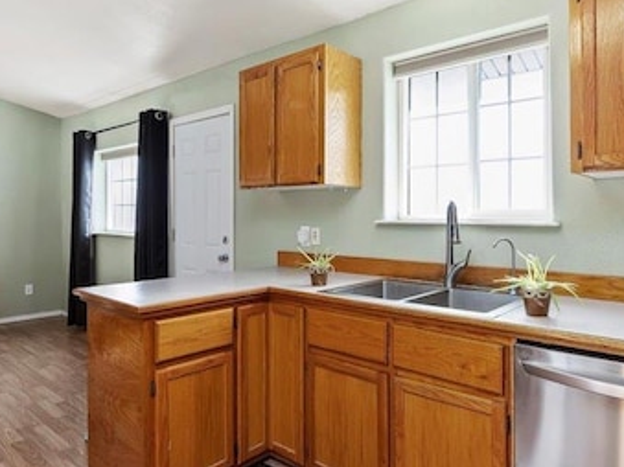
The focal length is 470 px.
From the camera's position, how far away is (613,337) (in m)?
1.29

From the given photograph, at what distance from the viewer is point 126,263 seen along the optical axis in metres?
5.02

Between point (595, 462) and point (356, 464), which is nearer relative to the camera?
point (595, 462)

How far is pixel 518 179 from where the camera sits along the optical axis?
2.21 meters

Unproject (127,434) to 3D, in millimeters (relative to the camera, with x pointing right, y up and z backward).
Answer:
(-754, -836, -2081)

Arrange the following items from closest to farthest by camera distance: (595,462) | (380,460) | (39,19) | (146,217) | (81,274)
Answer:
(595,462), (380,460), (39,19), (146,217), (81,274)

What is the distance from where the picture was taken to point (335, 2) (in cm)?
265

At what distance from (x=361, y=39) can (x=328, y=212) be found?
1.07 m

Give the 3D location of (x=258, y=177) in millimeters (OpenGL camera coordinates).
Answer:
(-317, 361, -2975)

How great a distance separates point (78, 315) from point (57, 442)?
2871 millimetres

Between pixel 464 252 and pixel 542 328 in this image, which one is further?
pixel 464 252

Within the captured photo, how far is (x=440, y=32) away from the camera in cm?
238

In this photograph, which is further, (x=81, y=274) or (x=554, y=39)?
(x=81, y=274)

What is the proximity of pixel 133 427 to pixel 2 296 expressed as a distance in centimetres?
463

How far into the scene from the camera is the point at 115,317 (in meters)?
2.10

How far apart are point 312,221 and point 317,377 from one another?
119cm

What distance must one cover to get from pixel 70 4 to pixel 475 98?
2.72m

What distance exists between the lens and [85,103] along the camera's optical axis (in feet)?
17.6

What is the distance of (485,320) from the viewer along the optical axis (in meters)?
1.55

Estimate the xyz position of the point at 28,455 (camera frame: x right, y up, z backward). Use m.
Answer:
(-1.45, -1.14, -2.64)

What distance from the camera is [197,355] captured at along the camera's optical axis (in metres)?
2.11

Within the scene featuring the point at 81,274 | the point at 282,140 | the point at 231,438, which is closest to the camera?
the point at 231,438

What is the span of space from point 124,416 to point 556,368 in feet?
5.64
